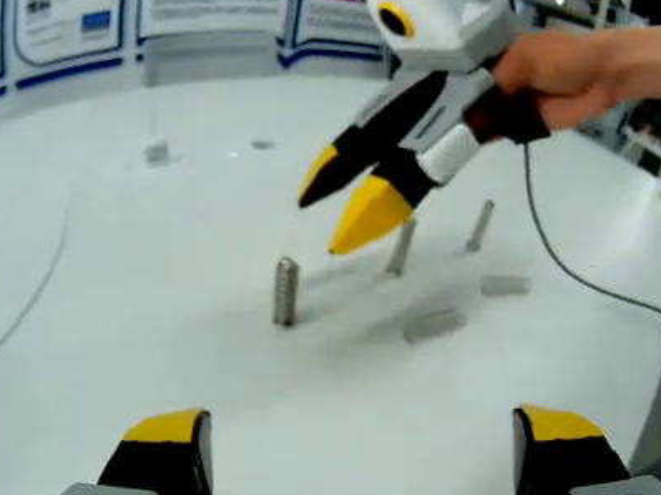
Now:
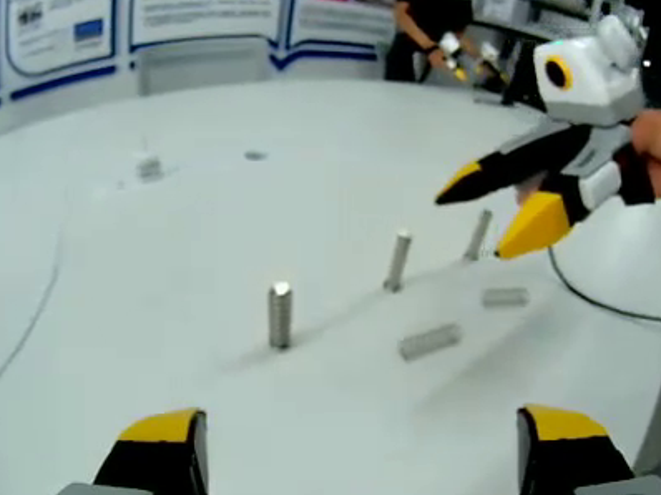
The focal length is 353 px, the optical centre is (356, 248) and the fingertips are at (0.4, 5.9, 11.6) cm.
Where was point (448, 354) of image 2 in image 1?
[450, 339]
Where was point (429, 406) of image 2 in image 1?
[431, 391]
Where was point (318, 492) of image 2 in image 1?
[320, 472]
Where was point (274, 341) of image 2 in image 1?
[279, 318]
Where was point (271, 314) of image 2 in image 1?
[276, 291]
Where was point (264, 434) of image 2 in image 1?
[267, 411]
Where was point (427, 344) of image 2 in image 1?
[430, 328]
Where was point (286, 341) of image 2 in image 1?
[291, 318]
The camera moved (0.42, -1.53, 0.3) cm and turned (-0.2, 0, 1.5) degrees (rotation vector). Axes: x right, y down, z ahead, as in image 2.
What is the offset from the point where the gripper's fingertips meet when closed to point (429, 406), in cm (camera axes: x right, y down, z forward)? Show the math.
Match in image 1: (431, 391)
Lens distortion: too large to triangulate
Depth ≈ 22.5 cm
Right of the camera ≈ 5.1 cm
Down from the camera ≈ 11.0 cm
Offset = (right, down, depth) - fingertips = (5.1, 11.0, 22.5) - (0.4, 5.9, 11.6) = (4.7, 5.1, 10.9) cm
Between the fingers? no
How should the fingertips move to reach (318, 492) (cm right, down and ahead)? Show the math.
Match in image 1: (320, 472)
Lens distortion: too large to triangulate
Depth ≈ 16.7 cm
Right of the camera ≈ -2.2 cm
Down from the camera ≈ 14.0 cm
Offset = (right, down, depth) - fingertips = (-2.2, 14.0, 16.7) - (0.4, 5.9, 11.6) = (-2.6, 8.1, 5.1) cm
Between the fingers? no
